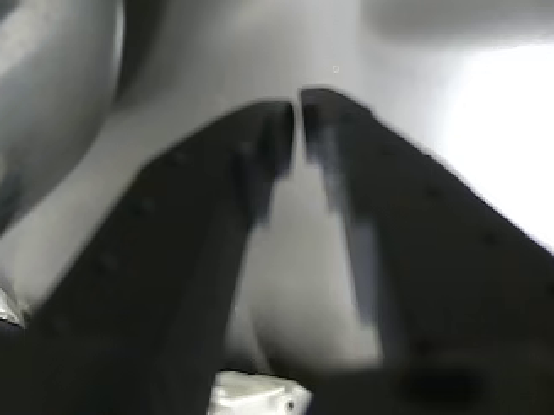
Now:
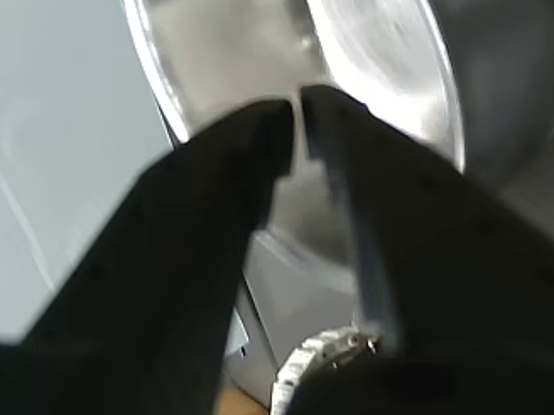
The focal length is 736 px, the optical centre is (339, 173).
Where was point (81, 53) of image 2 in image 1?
out of view
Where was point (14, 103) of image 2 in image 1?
out of view
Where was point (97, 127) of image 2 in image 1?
out of view
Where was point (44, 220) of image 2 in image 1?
out of view
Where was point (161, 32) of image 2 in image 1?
out of view
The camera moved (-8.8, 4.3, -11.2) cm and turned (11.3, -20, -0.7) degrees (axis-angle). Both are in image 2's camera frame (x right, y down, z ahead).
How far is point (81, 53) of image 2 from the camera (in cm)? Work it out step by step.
Match in image 1: out of view, so can't triangulate
Depth by eye: about 56.7 cm
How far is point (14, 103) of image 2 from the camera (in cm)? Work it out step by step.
Match in image 1: out of view, so can't triangulate
Depth by eye: about 54.1 cm
